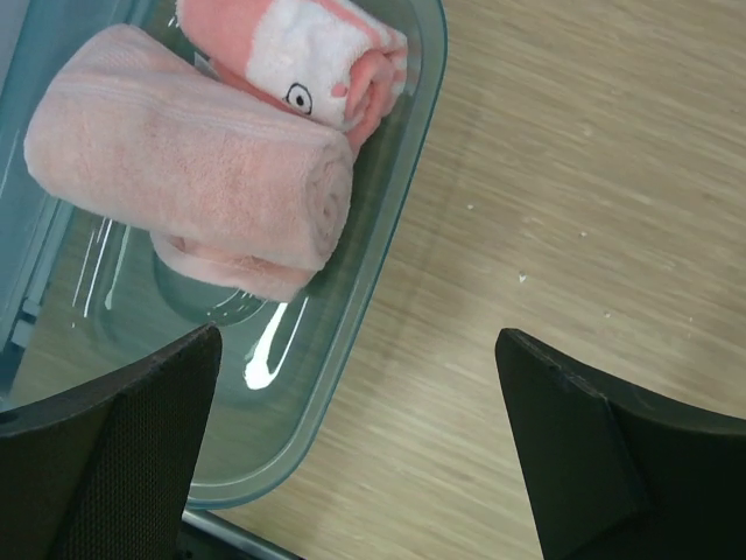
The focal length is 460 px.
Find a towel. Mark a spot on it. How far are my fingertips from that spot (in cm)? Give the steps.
Where the fingertips would meet: pixel (363, 338), depth ≈ 14.9 cm
Towel: pixel (239, 183), depth ≈ 24.7 cm
Ahead = object depth - fingertip depth = 24.7 - 14.9 = 9.8 cm
Right of the fingertips ≈ -7.0 cm
Down from the fingertips ≈ -7.2 cm
Total distance = √(ahead² + right² + down²) = √(9.8² + (-7.0)² + (-7.2)²) = 14.0 cm
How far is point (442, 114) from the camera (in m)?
0.330
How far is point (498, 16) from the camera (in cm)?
32.5
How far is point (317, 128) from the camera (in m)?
0.256
